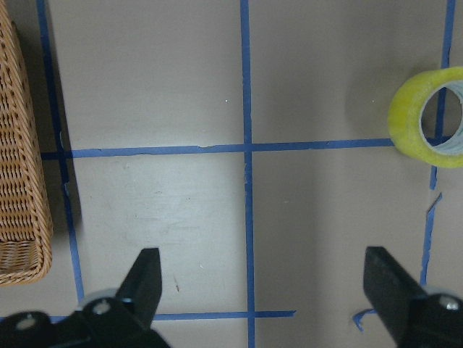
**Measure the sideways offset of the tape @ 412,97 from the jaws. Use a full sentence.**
The lateral offset of the tape @ 412,97 from the gripper fingertips is 174mm to the right.

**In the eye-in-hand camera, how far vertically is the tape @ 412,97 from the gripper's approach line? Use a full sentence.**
The vertical component of the tape @ 412,97's offset from the gripper axis, in the wrist image, is 75mm up.

